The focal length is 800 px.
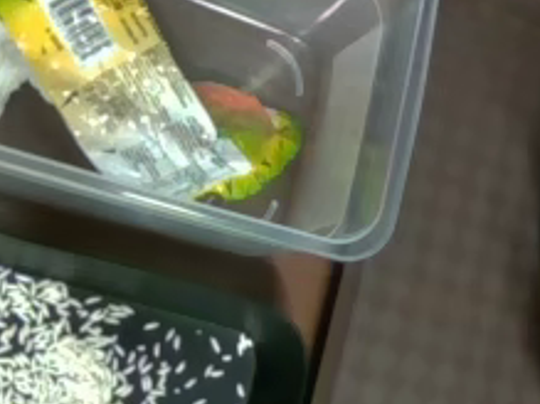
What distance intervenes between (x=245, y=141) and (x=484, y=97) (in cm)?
15.8

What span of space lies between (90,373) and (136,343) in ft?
0.076

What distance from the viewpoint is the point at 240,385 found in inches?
14.31

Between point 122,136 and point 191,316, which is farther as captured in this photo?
point 191,316

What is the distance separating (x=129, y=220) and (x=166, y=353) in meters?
0.061

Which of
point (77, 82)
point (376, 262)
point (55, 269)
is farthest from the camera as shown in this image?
point (376, 262)

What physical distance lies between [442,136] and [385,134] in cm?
11.8

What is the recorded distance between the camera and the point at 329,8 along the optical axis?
0.367 m

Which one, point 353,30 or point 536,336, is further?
point 536,336

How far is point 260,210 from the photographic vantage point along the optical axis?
0.377 m

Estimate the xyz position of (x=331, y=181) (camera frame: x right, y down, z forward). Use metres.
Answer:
(0.027, -0.009, 0.353)

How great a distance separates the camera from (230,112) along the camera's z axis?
350mm

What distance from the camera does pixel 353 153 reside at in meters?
0.336

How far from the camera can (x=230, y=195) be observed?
0.357 meters

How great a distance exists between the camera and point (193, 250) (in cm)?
36.8

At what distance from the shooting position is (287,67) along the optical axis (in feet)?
1.312

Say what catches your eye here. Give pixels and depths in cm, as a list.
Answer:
- yellow-green wrapper [107, 52]: 31.9 cm

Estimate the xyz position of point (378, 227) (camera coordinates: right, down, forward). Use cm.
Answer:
(4.0, 0.9, 29.0)
